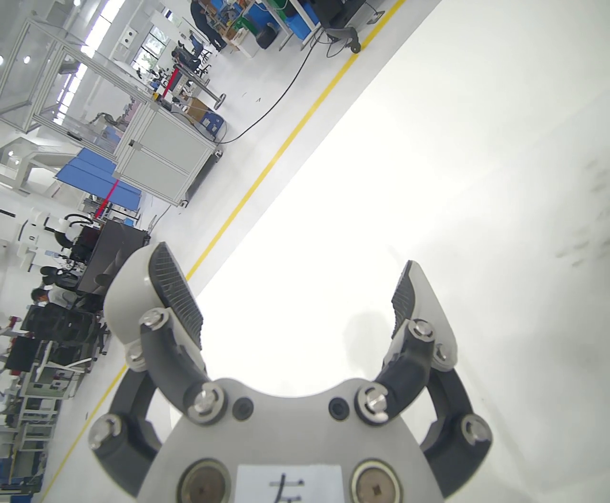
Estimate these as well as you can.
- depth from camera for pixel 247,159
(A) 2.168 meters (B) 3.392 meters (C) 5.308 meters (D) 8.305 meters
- (A) 2.168 meters
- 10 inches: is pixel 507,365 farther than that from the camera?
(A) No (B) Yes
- (A) No
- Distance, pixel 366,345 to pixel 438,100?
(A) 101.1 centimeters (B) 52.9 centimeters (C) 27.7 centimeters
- (C) 27.7 centimeters
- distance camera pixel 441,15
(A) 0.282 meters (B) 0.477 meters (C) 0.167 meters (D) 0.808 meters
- (A) 0.282 meters
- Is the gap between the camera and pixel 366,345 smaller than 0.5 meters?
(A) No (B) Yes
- (B) Yes
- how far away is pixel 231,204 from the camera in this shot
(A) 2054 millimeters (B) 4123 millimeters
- (A) 2054 millimeters
